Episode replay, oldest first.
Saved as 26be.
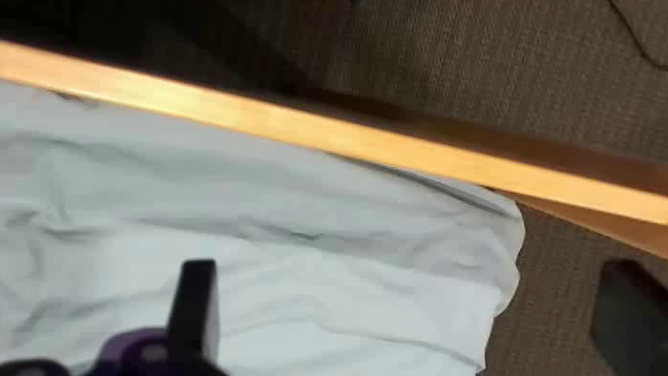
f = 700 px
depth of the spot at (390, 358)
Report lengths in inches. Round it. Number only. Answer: 26
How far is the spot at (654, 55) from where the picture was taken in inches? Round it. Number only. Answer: 57
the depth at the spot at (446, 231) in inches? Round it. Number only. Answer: 26
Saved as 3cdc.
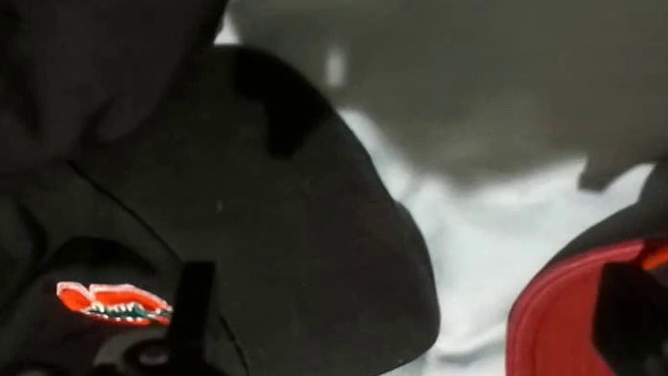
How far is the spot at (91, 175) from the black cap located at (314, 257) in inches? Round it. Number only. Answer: 3
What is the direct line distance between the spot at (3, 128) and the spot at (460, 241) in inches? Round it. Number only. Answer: 6
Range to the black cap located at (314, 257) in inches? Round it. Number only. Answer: 9
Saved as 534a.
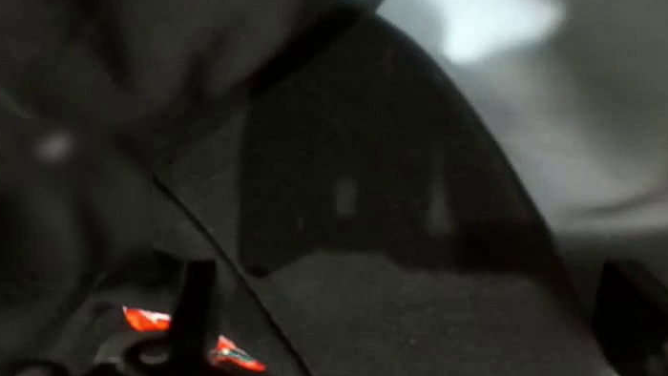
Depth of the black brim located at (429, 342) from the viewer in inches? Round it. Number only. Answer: 7
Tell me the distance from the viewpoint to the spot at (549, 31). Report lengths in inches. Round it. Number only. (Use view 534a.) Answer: 6
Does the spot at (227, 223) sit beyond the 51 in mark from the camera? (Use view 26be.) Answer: Nope
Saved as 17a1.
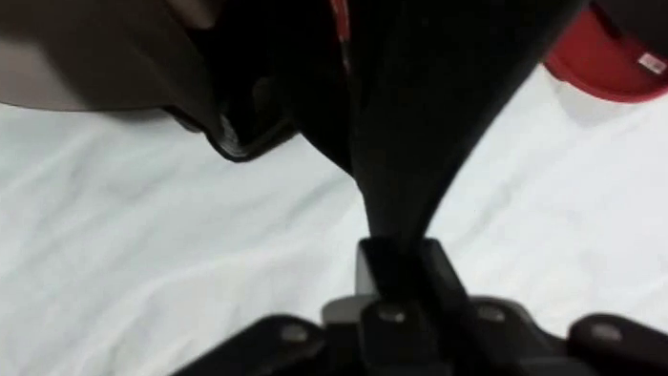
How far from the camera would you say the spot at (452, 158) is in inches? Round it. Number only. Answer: 6
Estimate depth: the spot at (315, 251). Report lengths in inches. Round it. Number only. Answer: 18
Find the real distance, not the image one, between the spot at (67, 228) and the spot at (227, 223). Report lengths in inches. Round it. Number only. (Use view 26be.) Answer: 5
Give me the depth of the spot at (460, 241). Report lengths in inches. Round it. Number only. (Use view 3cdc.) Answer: 9
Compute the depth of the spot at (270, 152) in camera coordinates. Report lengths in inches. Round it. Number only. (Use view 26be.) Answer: 23
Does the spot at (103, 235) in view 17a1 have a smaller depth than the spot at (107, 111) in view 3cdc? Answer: Nope
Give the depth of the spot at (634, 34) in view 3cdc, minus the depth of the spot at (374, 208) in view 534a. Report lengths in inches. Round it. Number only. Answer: 1
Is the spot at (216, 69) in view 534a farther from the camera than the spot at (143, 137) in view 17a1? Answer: Nope
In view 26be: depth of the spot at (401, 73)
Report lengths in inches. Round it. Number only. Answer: 51
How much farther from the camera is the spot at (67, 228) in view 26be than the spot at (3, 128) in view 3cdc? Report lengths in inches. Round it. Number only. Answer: 14
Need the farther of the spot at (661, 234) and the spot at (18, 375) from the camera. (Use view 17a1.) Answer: spot at (661, 234)
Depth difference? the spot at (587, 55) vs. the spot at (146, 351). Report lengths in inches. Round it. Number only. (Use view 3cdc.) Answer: 3
